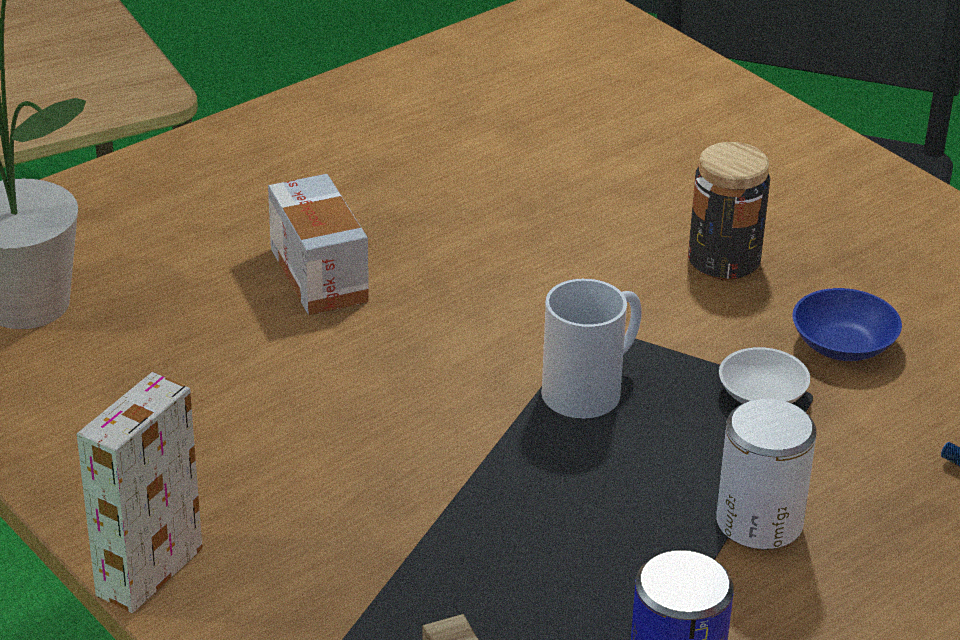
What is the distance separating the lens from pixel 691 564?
1660 millimetres

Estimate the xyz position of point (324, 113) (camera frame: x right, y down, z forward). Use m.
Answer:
(-0.171, -0.227, 2.394)

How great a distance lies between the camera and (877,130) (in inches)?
154.51

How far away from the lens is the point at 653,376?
6.642ft

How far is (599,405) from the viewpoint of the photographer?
196.8cm

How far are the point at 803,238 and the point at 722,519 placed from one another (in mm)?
468

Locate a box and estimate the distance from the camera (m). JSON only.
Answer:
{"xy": [141, 491], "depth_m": 1.714}

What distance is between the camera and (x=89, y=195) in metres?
2.255

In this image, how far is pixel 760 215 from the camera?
2117mm

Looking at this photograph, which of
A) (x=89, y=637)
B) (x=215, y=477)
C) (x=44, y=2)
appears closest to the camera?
(x=215, y=477)

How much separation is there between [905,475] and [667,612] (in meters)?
0.390

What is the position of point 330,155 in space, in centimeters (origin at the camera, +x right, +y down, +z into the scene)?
(-15.9, -17.5, 232.5)

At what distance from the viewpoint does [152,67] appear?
3147 millimetres

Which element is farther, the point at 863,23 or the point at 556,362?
the point at 863,23

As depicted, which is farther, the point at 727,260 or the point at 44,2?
the point at 44,2

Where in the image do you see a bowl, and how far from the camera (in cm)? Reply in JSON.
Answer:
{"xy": [846, 323], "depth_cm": 209.3}

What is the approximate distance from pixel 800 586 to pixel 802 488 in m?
0.081

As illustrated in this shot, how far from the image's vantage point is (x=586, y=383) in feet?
6.395

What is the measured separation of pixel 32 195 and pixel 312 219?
265mm
